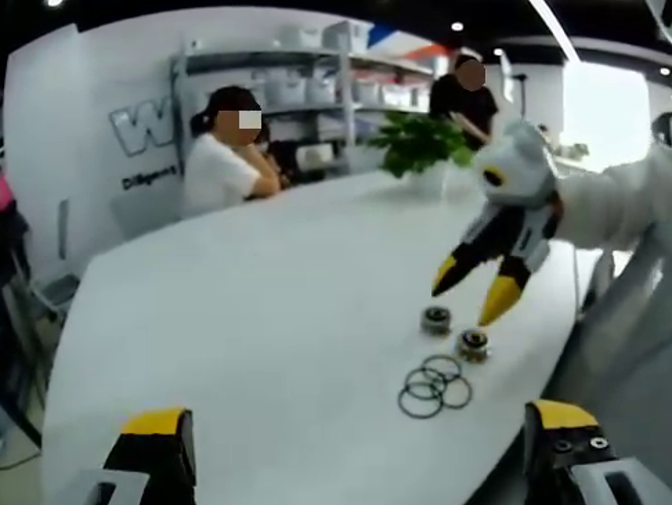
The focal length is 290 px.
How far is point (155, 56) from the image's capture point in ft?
5.894

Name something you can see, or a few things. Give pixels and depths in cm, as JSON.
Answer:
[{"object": "green plant", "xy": [421, 144], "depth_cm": 86.6}, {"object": "white table", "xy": [260, 349], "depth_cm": 34.8}]

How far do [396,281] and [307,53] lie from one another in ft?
7.845

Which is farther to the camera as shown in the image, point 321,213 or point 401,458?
point 321,213

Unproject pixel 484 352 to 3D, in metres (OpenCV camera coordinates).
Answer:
(0.161, 0.107, 0.277)

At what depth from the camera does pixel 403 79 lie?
3.139 metres

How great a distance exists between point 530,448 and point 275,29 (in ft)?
10.801

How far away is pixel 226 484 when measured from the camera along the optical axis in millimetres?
180

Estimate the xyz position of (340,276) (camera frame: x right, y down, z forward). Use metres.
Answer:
(0.008, 0.040, 0.505)

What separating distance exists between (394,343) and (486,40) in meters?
5.185

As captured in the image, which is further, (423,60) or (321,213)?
(423,60)

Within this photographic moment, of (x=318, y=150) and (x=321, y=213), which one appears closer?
(x=321, y=213)

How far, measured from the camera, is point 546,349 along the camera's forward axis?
0.909 ft

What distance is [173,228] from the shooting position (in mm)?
962

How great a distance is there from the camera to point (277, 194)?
1216mm

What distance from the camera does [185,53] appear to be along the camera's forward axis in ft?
4.938

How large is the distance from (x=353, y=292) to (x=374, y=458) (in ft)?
0.898

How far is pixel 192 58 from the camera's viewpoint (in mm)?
1623
